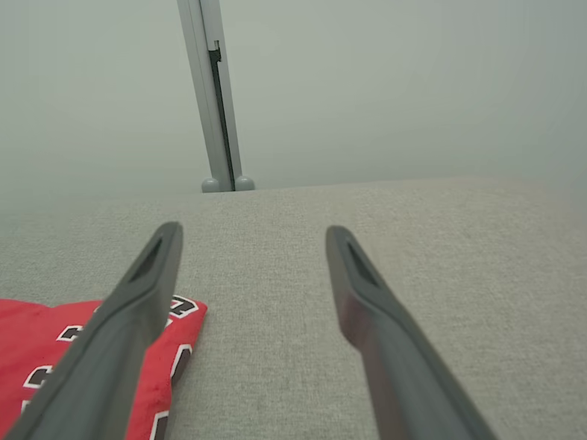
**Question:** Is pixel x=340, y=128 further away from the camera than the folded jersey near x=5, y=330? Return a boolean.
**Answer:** true

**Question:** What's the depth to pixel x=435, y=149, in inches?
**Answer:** That's 27.6 inches.

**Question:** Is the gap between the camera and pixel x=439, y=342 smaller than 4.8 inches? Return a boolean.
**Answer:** false

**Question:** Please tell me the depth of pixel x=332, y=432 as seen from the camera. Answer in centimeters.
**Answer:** Around 20.0 centimeters.

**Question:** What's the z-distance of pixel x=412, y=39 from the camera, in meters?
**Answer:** Pixel x=412, y=39 sits about 0.599 meters away.

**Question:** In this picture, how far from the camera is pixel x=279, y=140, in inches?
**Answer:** It's roughly 27.3 inches from the lens.

